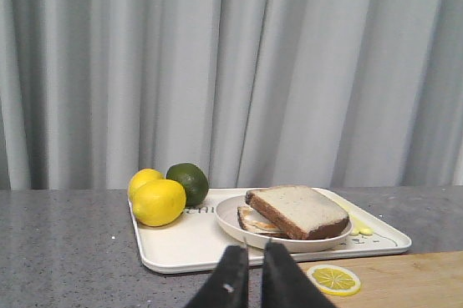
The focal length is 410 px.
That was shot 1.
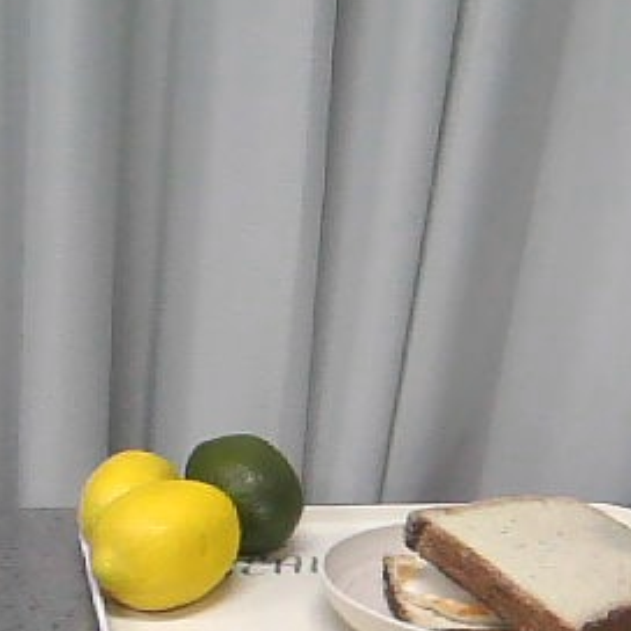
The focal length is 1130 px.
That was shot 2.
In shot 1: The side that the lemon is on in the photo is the left.
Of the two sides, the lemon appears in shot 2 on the left.
